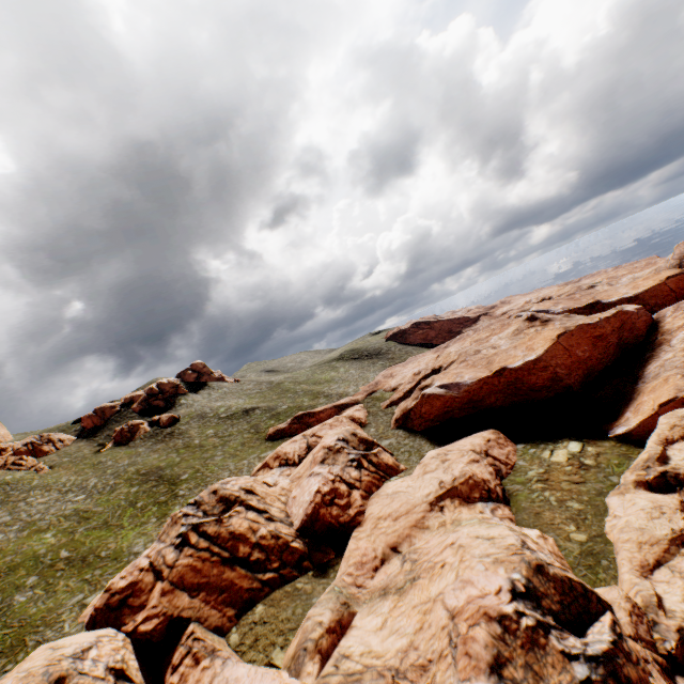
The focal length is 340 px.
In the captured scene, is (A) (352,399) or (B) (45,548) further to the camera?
(A) (352,399)

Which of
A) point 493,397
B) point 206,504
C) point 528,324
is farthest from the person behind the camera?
point 528,324

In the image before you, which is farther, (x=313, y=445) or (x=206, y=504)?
(x=313, y=445)

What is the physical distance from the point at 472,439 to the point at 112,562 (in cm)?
4116

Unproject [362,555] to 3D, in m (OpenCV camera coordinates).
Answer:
(1.76, 18.04, 28.94)

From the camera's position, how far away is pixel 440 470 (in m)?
35.1

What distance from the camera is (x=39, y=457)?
63656 millimetres

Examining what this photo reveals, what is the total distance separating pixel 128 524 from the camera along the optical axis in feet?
137

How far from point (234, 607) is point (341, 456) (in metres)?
16.7

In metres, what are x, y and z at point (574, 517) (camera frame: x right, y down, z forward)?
(19.60, 14.83, 28.84)

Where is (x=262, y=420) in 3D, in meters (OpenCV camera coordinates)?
(-15.28, 15.07, 65.62)

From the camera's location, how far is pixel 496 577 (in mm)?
19047

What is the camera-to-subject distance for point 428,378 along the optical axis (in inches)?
2130

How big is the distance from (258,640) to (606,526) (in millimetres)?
28174

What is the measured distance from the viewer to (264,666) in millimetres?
23031

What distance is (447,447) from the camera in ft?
133

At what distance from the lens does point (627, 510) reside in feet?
87.2

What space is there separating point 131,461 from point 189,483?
17.7m

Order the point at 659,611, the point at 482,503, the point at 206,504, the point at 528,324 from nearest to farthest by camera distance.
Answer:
the point at 659,611
the point at 482,503
the point at 206,504
the point at 528,324

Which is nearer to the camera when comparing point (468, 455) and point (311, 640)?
point (311, 640)

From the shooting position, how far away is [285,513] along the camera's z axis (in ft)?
116

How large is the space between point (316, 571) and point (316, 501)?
18.3 ft

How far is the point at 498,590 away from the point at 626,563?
36.8 feet
